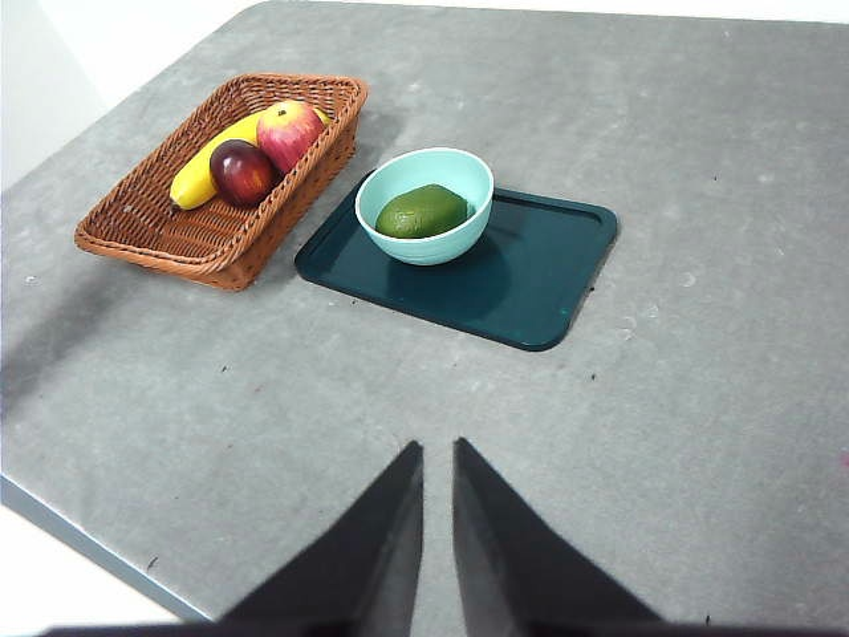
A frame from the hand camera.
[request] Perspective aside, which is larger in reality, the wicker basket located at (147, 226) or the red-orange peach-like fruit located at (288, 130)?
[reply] wicker basket
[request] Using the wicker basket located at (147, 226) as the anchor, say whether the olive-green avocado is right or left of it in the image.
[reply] right
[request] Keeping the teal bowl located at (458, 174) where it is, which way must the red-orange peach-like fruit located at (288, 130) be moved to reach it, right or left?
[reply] right
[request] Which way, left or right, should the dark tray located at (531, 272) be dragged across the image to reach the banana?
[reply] left
